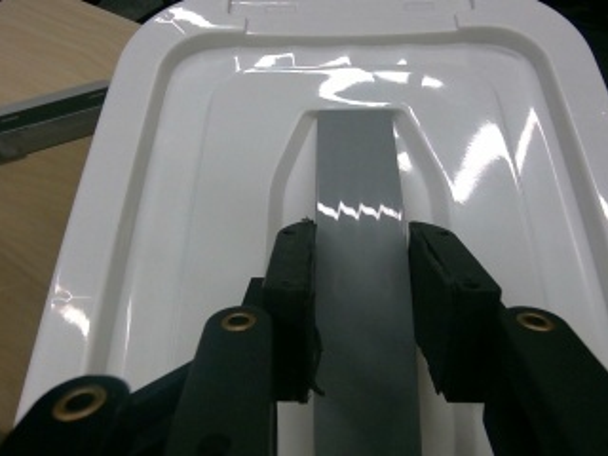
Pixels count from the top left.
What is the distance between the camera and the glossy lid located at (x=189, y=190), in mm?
137
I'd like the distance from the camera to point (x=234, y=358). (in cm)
6.1
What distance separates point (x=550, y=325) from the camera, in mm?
64
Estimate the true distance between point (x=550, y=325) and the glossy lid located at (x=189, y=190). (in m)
0.110
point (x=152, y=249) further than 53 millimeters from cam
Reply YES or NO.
YES
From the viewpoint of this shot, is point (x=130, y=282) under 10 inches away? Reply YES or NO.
YES
